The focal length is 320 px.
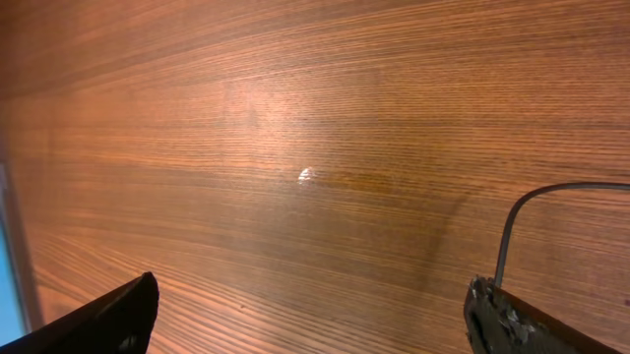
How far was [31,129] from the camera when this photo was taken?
540mm

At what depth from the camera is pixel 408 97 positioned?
10.33 inches

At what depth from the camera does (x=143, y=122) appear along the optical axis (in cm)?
40.9

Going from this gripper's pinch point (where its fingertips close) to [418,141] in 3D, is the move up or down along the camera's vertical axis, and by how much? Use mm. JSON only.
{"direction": "up", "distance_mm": 63}

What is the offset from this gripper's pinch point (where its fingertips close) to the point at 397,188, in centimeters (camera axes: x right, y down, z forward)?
(7.1, -2.5, 17.0)

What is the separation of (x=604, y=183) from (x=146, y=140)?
1.480ft

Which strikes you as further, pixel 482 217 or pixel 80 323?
pixel 482 217

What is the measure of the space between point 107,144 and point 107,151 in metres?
0.011

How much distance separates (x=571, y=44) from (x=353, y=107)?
0.158m

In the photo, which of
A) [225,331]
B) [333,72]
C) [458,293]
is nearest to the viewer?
[458,293]

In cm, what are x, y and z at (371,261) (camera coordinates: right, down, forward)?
(5.1, 7.3, 27.2)

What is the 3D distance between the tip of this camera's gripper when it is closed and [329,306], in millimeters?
212

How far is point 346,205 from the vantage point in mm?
283

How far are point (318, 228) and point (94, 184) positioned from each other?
35.7 cm

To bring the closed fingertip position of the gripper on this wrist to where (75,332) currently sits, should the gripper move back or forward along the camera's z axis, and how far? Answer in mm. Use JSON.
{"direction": "back", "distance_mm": 33}

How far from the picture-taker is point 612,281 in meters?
0.203

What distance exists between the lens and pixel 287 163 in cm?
31.1

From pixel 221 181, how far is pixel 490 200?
25.6 cm

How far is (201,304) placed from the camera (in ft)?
1.173

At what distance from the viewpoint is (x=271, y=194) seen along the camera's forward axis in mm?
319

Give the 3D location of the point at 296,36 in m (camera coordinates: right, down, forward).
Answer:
(-0.015, -0.136, 0.312)

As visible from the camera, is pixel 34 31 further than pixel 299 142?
Yes

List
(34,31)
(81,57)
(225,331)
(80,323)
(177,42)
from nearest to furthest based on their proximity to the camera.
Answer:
(80,323), (225,331), (177,42), (81,57), (34,31)

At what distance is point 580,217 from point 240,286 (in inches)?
11.61

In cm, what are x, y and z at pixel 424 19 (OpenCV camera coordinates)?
(9.2, -12.8, 25.8)

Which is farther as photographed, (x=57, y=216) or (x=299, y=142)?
(x=57, y=216)

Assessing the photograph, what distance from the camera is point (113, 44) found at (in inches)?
17.39
